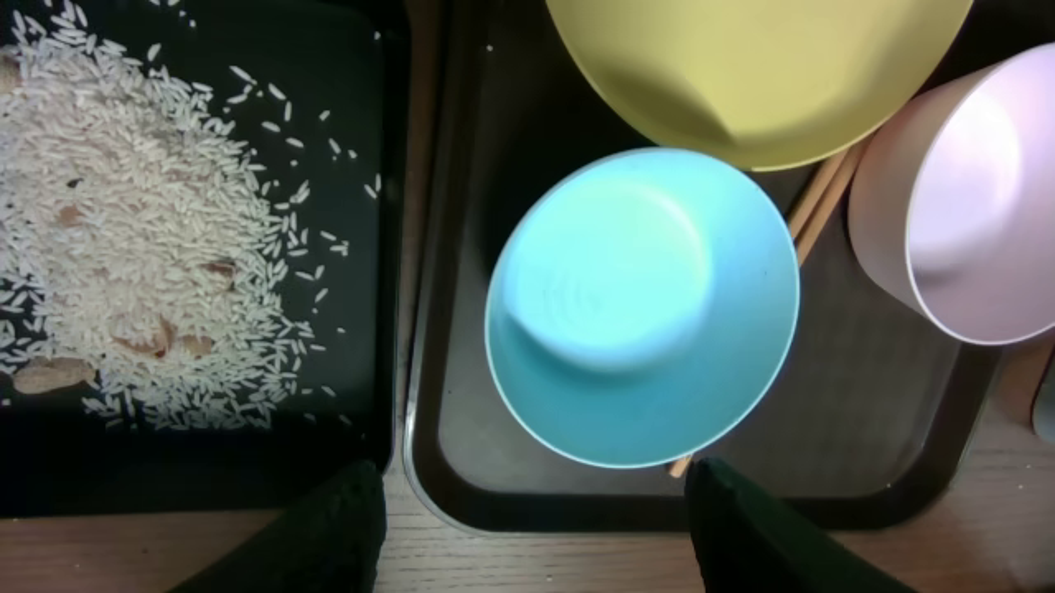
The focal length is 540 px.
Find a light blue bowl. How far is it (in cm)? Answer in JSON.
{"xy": [643, 297], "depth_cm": 23.8}
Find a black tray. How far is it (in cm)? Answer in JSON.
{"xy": [78, 470], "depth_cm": 20.4}
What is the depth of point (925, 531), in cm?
32.2
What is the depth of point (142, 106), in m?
0.181
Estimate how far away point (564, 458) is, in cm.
25.7
